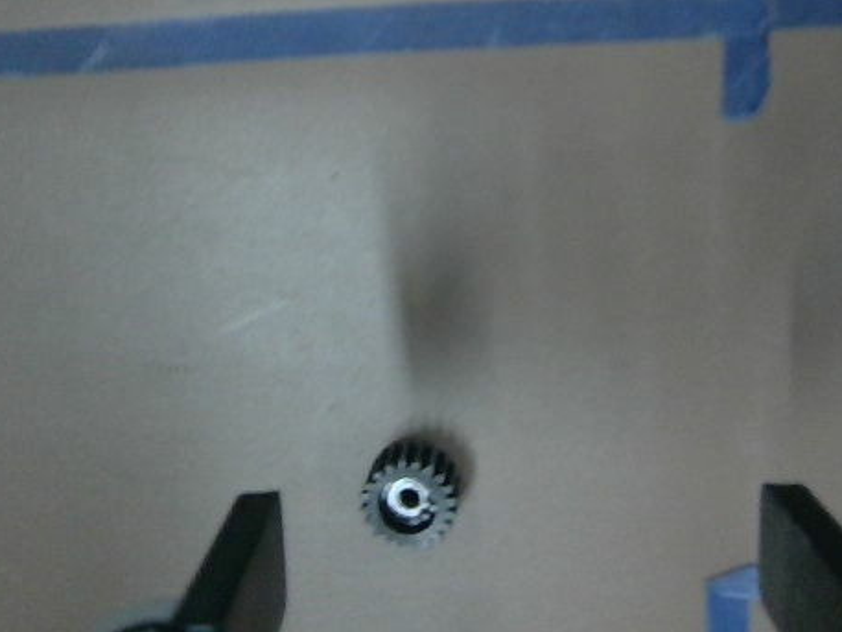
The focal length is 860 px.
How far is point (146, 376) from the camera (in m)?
0.200
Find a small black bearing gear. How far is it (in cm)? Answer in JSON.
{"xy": [409, 491], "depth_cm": 19.4}
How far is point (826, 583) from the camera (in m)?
0.121
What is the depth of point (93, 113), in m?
0.192
